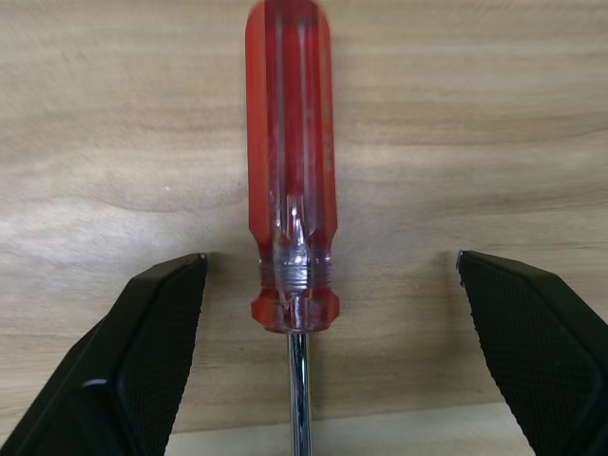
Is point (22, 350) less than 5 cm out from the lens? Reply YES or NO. NO.
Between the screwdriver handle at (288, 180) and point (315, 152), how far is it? 1.0 cm.
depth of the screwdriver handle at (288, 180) 9.1 cm.
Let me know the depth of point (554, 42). 11.5 cm.
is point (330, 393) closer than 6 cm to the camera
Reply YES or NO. NO.
